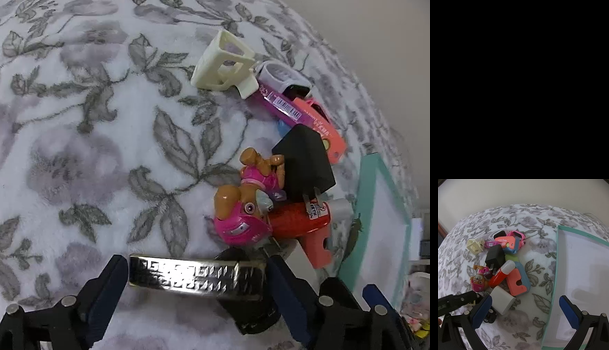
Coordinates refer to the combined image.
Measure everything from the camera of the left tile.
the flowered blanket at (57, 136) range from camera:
118 mm.
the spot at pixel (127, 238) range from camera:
125 mm.
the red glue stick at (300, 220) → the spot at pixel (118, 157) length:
141 mm.
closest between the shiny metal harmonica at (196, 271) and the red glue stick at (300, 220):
The shiny metal harmonica.
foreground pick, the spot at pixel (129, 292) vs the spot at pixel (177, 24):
The spot at pixel (129, 292).
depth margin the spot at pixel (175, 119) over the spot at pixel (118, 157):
25 mm.
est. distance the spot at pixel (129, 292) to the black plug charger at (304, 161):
156 mm.
